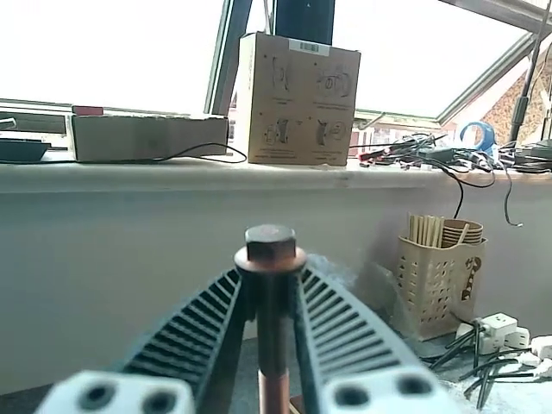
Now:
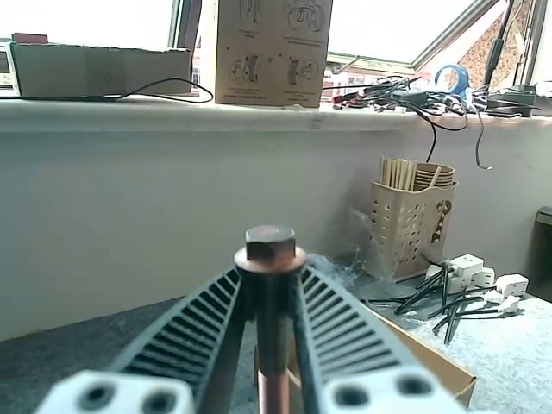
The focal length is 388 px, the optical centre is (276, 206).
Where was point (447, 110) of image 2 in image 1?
[473, 167]
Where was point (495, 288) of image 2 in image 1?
[530, 350]
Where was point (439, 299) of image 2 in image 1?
[471, 360]
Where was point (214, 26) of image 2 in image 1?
[249, 95]
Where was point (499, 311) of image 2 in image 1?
[535, 375]
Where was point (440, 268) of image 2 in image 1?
[471, 327]
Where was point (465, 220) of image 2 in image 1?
[497, 276]
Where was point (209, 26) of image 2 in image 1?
[244, 95]
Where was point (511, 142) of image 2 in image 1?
[542, 198]
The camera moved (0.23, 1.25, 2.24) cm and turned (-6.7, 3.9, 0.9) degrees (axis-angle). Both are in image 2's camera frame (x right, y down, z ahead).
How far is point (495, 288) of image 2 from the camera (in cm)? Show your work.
In image 1: (530, 350)
Lens distortion: small
Without the rotation = (530, 350) rotated by (6.7, -3.9, -0.9) degrees = (488, 292)
Shift in x = 488 − 495 = -7 px, too small to triangulate
Depth ≈ 61.6 cm
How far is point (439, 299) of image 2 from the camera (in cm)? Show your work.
In image 1: (471, 360)
Lens distortion: small
Without the rotation = (471, 360) rotated by (6.7, -3.9, -0.9) degrees = (434, 303)
Shift in x = 434 − 439 = -5 px, too small to triangulate
Depth ≈ 60.0 cm
